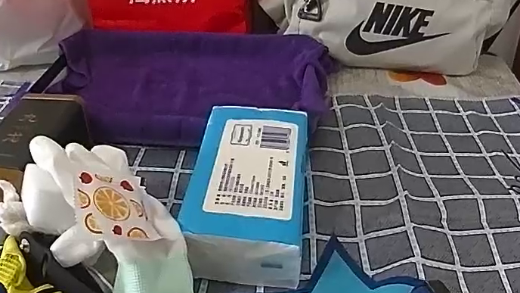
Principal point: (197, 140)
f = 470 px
Q: how far is the blue tissue pack from the camera along each axis (x right, y down, z forward)? give three numbers in millimeters.
A: (25, 41, 336)
